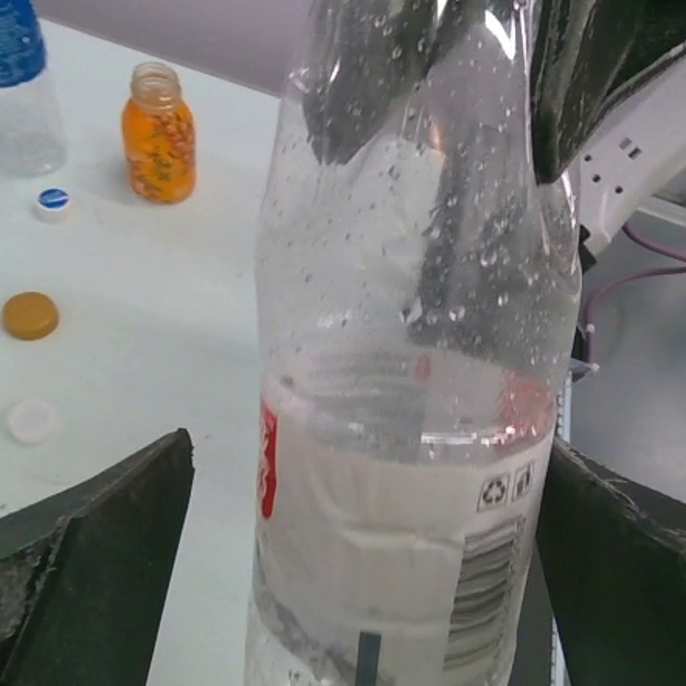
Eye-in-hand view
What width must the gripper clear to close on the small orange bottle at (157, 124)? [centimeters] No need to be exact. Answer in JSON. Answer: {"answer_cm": 6}
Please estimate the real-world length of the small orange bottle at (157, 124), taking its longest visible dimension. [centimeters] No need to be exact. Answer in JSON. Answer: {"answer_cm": 12}
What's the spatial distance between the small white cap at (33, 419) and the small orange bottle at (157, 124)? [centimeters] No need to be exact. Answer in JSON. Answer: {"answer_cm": 26}
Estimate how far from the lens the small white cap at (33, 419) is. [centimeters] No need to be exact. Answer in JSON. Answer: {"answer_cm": 44}
